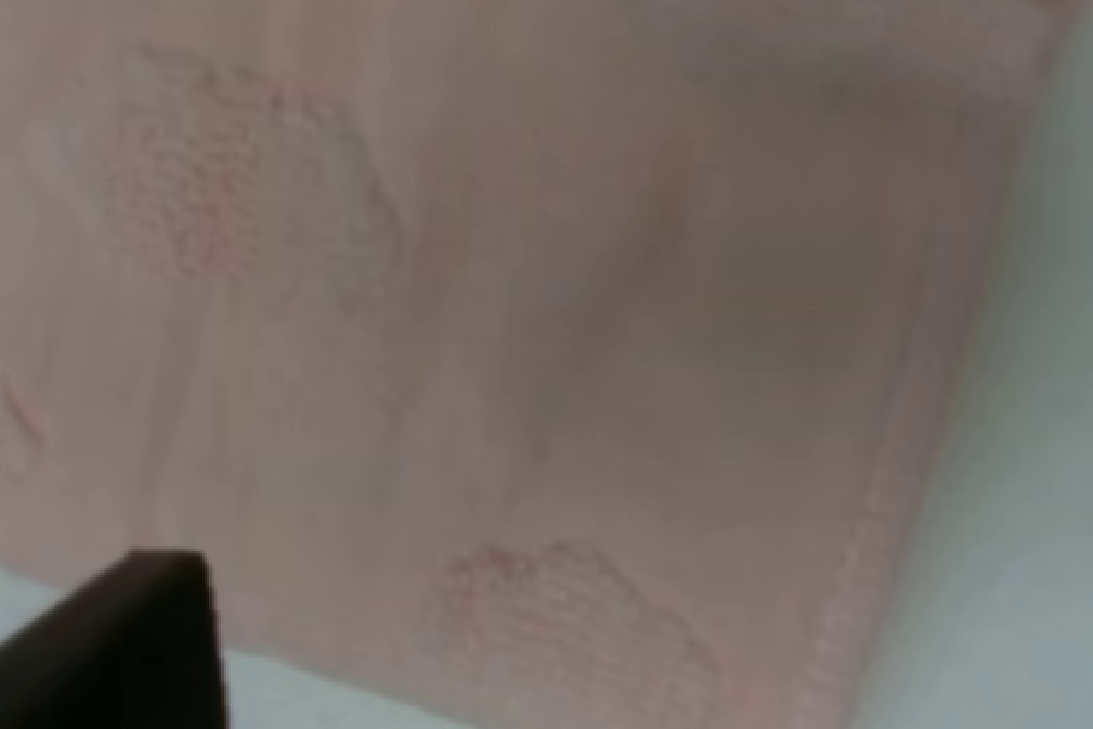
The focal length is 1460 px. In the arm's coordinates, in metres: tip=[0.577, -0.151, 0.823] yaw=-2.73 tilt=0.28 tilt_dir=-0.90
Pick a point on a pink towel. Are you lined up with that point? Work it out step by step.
Pink towel: pixel (477, 220)
Where the gripper would land: (764, 451)
Offset right in the picture ≈ -0.033 m
Offset up in the picture ≈ 0.026 m
Picture right, in the arm's axes = (cos(yaw), sin(yaw)) = (cos(-2.73), sin(-2.73)) = (-0.916, -0.400)
Picture up, in the arm's axes = (-sin(yaw), cos(yaw)) = (0.400, -0.916)
Move = offset right × picture right + offset up × picture up = -0.033 × (-0.916, -0.400) + 0.026 × (0.400, -0.916) = (0.041, -0.011) m
New position = tip + move = (0.577, -0.151) + (0.041, -0.011) = (0.618, -0.162) m
Length of the move = √(0.041² + (-0.011)²) = 0.042 m
Lined up (within 0.02 m)? 0.042 ≥ 0.02, so no
